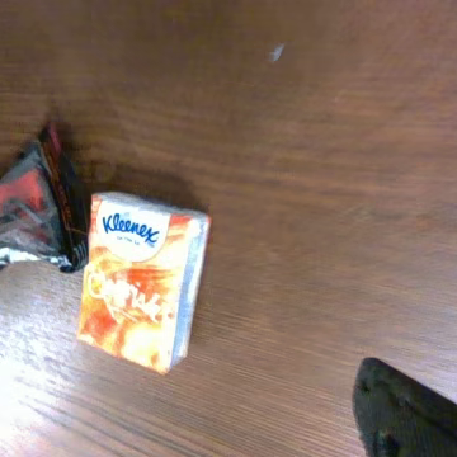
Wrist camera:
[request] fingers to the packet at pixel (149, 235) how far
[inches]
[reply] around 3.4 in
